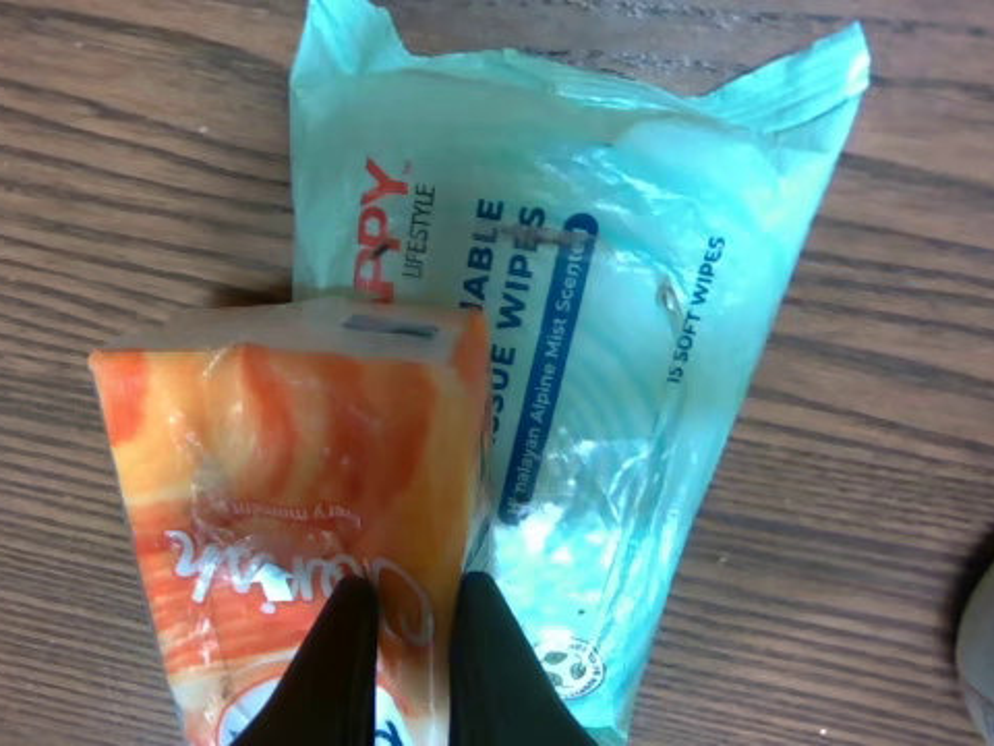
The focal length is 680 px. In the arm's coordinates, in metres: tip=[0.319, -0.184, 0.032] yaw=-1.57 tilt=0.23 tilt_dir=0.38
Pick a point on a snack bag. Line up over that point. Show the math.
Snack bag: at (299, 413)
Going straight down, the gripper lands at: (396, 612)
Gap right in the picture ≈ -0.012 m
Gap up in the picture ≈ 0.030 m
Picture right, in the arm's axes = (cos(yaw), sin(yaw)) = (cos(-1.57), sin(-1.57)) = (0.001, -1.000)
Picture up, in the arm's axes = (-sin(yaw), cos(yaw)) = (1.000, 0.001)
Move = gap right * picture right + gap up * picture up = -0.012 * (0.001, -1.000) + 0.030 * (1.000, 0.001) = (0.030, 0.012) m
Target = tip + move = (0.319, -0.184) + (0.030, 0.012) = (0.349, -0.172) m
Length of the move = sqrt(0.030^2 + 0.012^2) = 0.032 m
Lined up already (within 0.02 m)? 0.032 >= 0.02, so no
